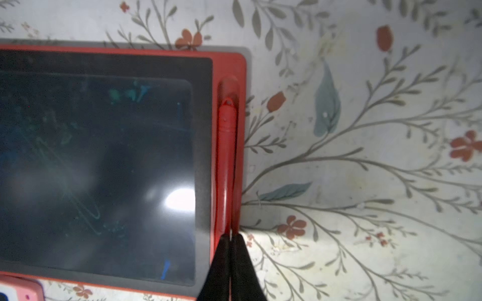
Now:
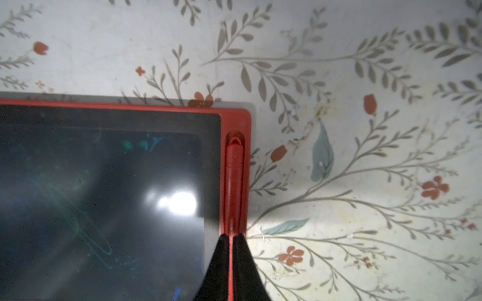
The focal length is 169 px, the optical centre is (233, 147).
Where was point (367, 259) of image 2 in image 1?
[381, 235]
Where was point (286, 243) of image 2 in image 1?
[286, 212]
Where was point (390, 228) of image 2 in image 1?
[410, 197]
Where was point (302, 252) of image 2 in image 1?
[304, 223]
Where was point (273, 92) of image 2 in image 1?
[269, 27]
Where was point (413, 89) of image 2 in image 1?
[438, 17]
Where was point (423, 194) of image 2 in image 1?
[452, 154]
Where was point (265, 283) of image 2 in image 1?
[262, 259]
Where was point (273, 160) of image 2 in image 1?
[270, 110]
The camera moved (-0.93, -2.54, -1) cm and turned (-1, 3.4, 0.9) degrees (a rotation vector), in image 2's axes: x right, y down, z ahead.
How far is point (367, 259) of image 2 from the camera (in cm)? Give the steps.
Match in image 1: (381, 235)
Lens distortion: small, but non-square pixels can throw off triangulation
Estimated depth ≈ 11.1 cm
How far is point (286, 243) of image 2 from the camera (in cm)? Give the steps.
Match in image 1: (286, 212)
Lens distortion: small, but non-square pixels can throw off triangulation
Estimated depth ≈ 10.9 cm
